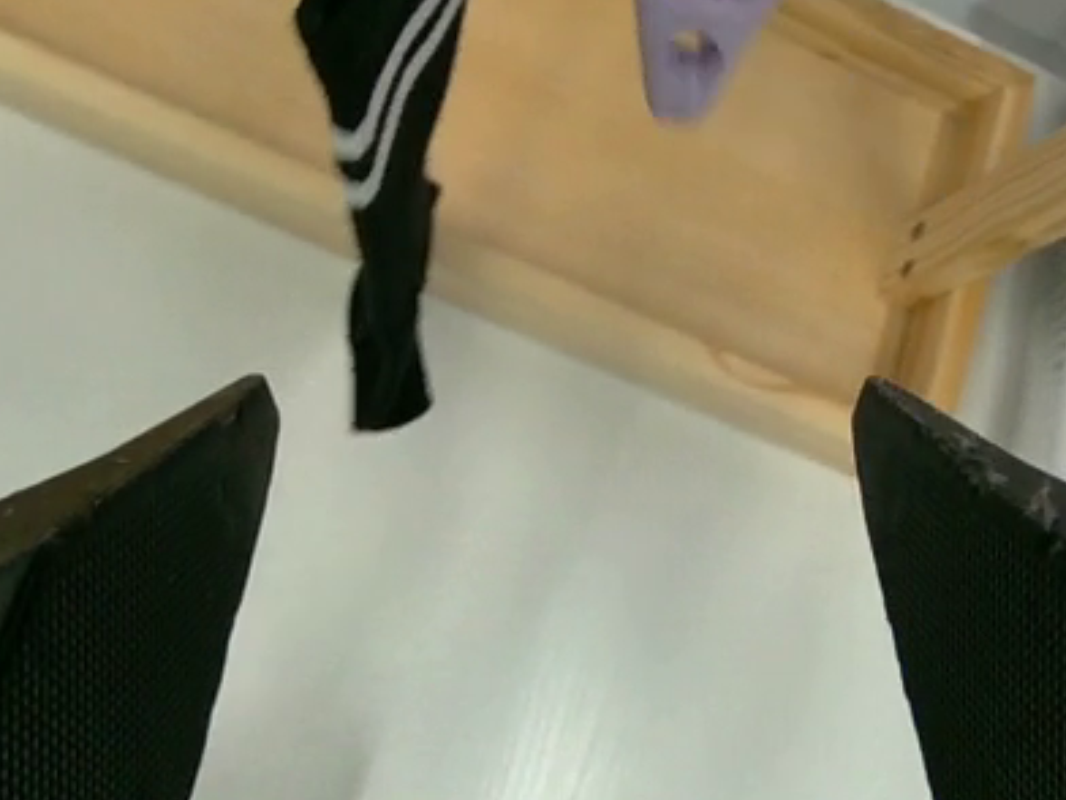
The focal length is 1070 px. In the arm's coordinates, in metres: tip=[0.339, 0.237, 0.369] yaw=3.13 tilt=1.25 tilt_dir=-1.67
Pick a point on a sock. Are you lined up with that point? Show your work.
Sock: at (379, 36)
Spot straight below the gripper: (369, 584)
Gap right in the image ≈ -0.029 m
Gap up in the image ≈ 0.063 m
Image right, in the arm's axes = (cos(yaw), sin(yaw)) = (cos(3.13), sin(3.13)) = (-1.000, 0.012)
Image up, in the arm's axes = (-sin(yaw), cos(yaw)) = (-0.012, -1.000)
Move = gap right × image right + gap up × image up = -0.029 × (-1.000, 0.012) + 0.063 × (-0.012, -1.000) = (0.028, -0.063) m
Goal = tip + move = (0.339, 0.237) + (0.028, -0.063) = (0.367, 0.174) m
Length of the move = √(0.028² + (-0.063)²) = 0.069 m
Lined up (within 0.02 m)? 0.069 ≥ 0.02, so no
